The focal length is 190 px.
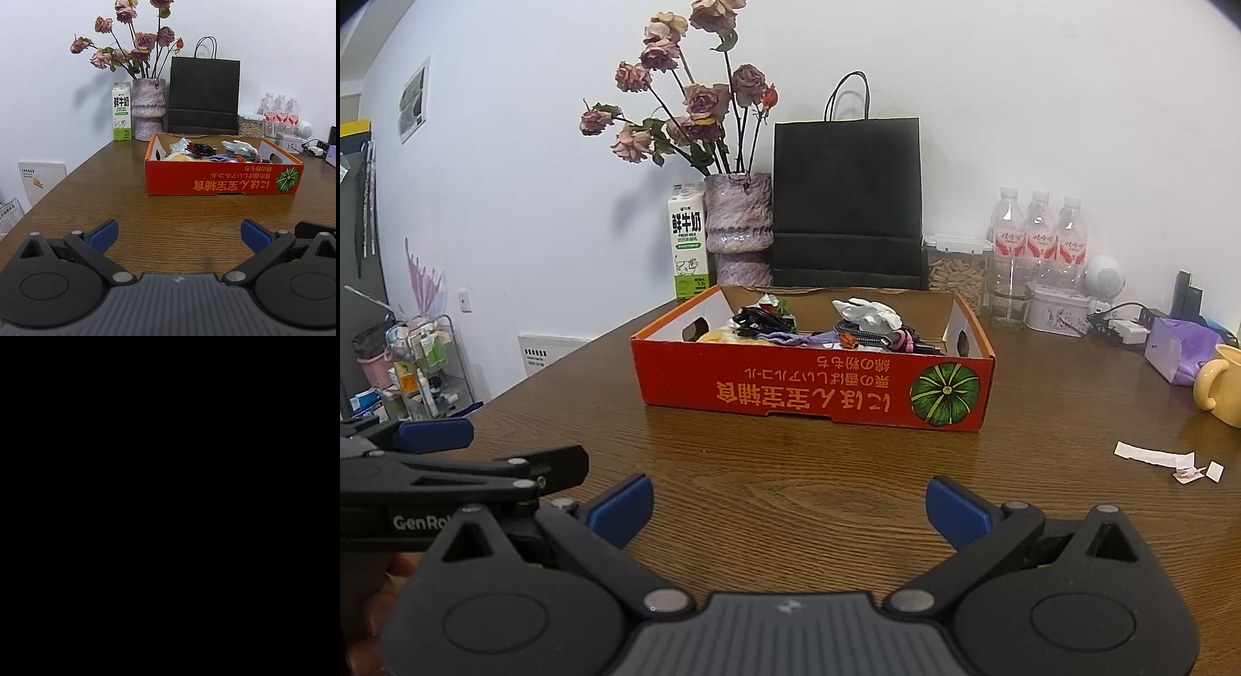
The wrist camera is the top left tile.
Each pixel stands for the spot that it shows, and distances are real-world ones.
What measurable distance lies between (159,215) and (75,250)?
9.60 inches

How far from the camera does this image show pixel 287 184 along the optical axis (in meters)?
0.35

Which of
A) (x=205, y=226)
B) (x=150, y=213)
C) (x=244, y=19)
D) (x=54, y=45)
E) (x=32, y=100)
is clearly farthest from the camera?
(x=32, y=100)

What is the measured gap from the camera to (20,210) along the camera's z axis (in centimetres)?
114.9

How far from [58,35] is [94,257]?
1.10 meters

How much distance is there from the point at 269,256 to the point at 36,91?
1.18m

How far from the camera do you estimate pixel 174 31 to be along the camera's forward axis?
2.187ft

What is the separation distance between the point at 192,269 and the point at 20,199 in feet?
4.85

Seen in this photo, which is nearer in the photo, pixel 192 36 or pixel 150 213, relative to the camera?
pixel 150 213

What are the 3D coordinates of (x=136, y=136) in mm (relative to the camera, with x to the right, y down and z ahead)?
(-128, -127, 763)

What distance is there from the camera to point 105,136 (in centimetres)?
87.9

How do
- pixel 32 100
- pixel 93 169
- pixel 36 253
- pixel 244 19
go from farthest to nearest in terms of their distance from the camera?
pixel 32 100
pixel 244 19
pixel 93 169
pixel 36 253

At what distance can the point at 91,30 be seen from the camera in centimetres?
69.2

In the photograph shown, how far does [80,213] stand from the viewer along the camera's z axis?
309 mm

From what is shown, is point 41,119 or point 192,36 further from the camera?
point 41,119

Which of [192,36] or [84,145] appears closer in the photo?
[192,36]

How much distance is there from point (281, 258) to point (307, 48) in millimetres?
998

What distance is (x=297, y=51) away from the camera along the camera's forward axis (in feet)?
2.01

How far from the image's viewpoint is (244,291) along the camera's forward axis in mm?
48

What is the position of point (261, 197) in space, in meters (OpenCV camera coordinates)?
(0.191, 0.059, 0.357)

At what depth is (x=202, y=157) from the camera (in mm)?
399

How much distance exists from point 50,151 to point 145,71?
2.303ft

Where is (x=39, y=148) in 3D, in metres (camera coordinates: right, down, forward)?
(-0.753, -0.117, 0.950)
